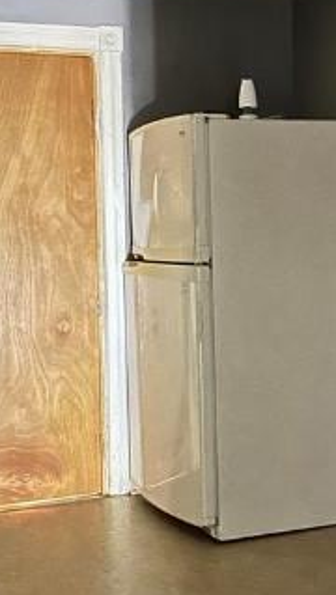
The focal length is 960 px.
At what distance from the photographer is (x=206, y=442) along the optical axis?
3491 millimetres

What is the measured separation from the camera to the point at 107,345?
4.19m

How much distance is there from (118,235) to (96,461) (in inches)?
39.0

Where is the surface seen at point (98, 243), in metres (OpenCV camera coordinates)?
(-0.30, -0.23, 4.17)

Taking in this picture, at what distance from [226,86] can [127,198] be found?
0.69 meters

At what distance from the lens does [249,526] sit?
3540mm

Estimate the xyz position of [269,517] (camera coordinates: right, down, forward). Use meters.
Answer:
(0.38, 0.83, 3.57)

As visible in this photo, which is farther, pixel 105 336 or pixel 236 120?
pixel 105 336

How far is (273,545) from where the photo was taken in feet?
11.5

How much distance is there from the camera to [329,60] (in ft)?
13.5

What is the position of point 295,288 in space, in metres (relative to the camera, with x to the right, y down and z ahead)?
(0.48, -0.03, 3.59)

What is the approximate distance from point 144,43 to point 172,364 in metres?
1.44

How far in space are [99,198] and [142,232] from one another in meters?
0.30

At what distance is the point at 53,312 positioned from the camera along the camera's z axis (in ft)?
13.5

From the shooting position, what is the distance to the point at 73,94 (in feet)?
13.5

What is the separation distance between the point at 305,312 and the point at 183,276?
1.57ft

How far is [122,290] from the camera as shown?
4200 mm

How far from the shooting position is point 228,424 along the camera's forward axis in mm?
3502

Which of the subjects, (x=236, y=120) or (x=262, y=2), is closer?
(x=236, y=120)

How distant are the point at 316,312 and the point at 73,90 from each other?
1.41m

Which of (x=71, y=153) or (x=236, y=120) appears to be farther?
(x=71, y=153)
